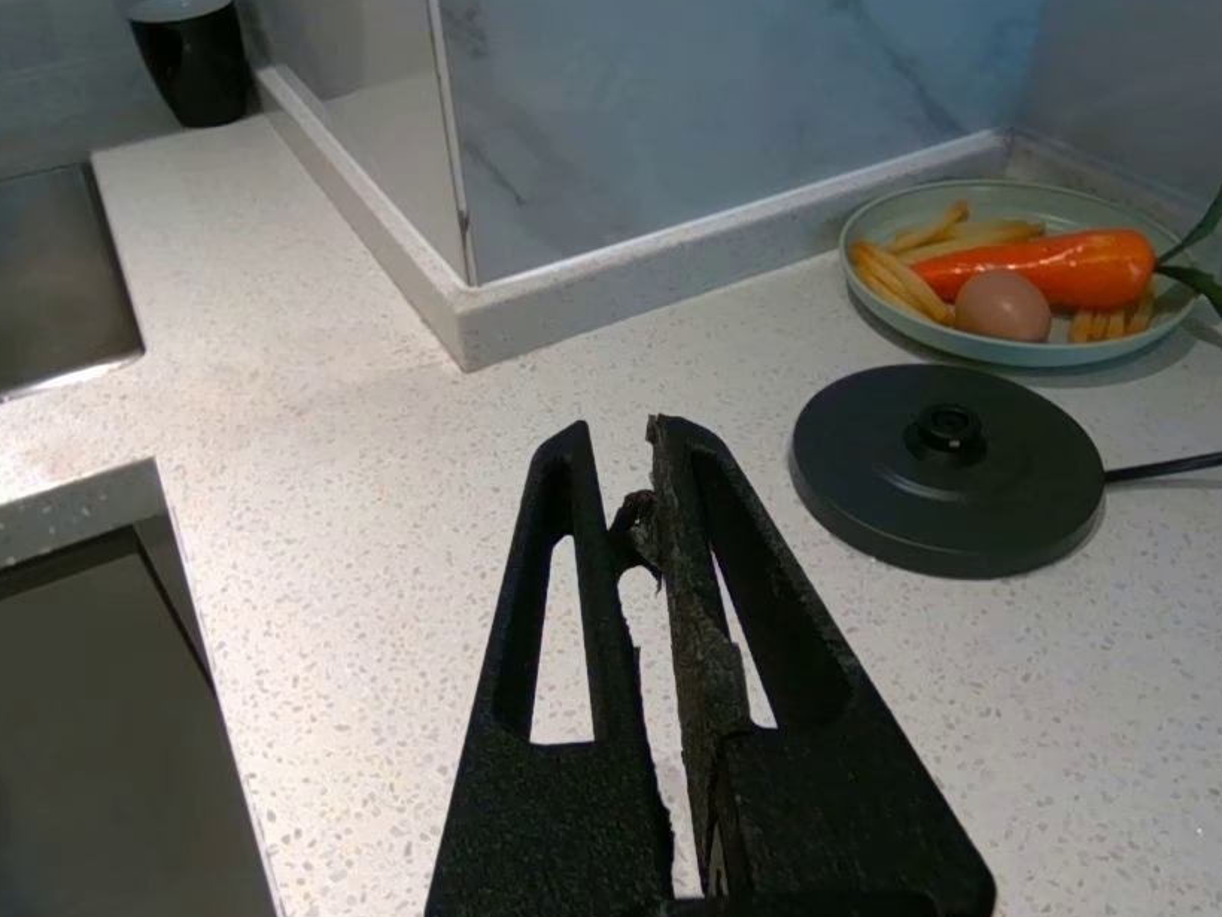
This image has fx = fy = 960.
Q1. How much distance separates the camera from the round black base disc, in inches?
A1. 16.7 inches

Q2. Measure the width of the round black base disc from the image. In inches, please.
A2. 5.2 inches

